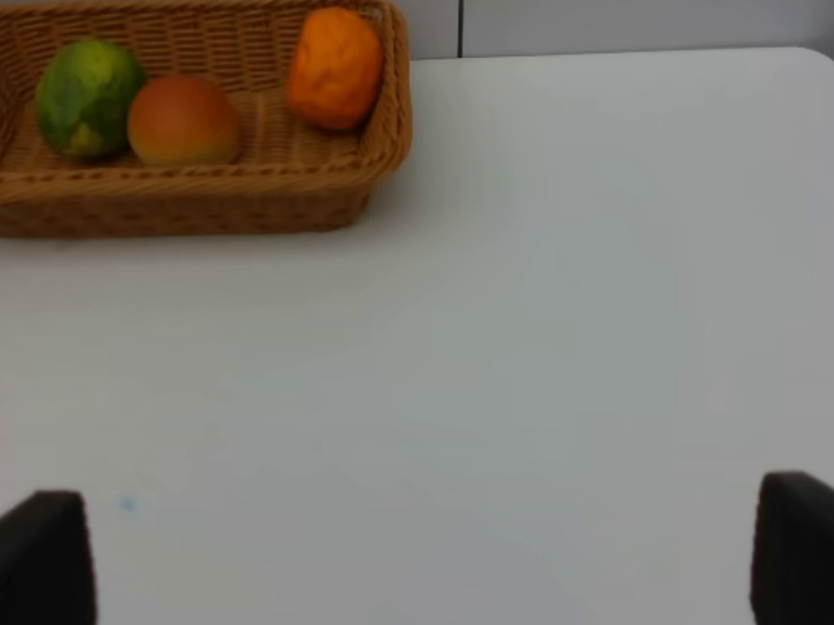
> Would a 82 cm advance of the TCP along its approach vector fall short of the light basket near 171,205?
No
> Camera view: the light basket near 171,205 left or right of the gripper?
Left
